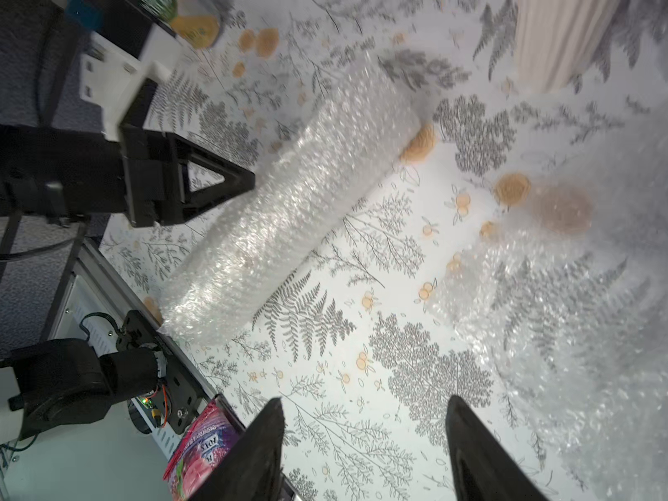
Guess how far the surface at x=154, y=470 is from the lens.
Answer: 0.430 meters or so.
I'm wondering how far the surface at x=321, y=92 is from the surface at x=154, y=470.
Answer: Somewhere around 0.540 meters.
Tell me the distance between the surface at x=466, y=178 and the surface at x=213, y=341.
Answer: Looks like 0.318 meters.
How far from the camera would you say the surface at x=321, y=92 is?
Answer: The depth is 0.343 meters.
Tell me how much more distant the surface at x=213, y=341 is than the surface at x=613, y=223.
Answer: About 0.141 meters further away.
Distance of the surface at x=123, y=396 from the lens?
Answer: Maybe 0.389 meters.
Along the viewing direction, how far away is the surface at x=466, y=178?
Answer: About 0.253 meters.
